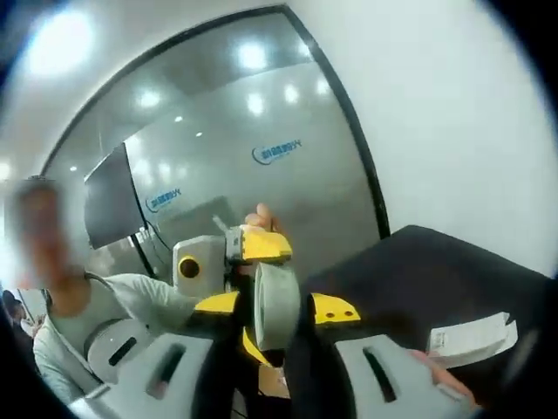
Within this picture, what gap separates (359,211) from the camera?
92.0 centimetres

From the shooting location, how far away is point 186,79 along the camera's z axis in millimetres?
729

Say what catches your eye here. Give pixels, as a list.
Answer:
- white paper label (471, 336)
- glass wall (261, 131)

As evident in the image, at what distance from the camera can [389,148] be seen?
678mm

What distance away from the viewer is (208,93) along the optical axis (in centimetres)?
76.0

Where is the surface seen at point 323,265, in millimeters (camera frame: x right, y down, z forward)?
(250, 311, 959)

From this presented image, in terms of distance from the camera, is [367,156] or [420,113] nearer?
[420,113]

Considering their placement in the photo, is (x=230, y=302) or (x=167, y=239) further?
(x=167, y=239)

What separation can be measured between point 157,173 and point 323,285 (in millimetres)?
940

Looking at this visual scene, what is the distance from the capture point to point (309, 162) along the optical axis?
2.820 ft

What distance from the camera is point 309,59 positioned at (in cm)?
76.0

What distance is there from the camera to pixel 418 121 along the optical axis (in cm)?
44.6

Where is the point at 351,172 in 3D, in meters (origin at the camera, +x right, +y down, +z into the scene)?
(0.377, -0.189, 0.883)

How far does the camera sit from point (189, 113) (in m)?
0.77

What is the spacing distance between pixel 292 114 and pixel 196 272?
83.9 centimetres

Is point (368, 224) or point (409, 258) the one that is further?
point (368, 224)

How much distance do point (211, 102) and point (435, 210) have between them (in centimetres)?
111.7

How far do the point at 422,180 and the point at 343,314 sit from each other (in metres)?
0.72
